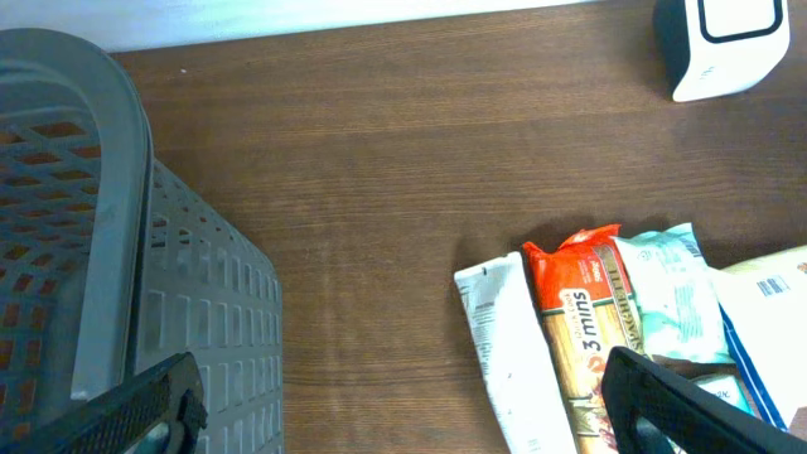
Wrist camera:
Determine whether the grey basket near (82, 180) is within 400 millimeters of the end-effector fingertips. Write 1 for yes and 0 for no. 1
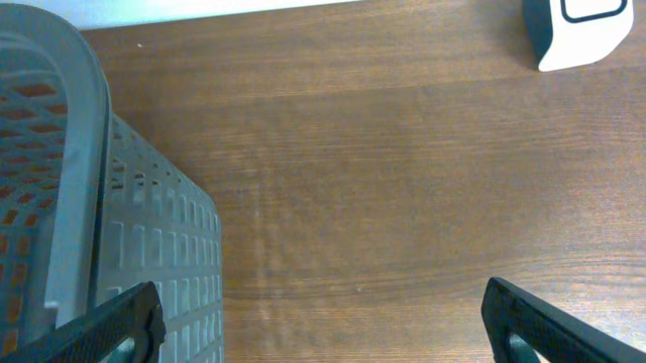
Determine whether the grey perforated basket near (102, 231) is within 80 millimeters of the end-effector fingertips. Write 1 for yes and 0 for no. 0
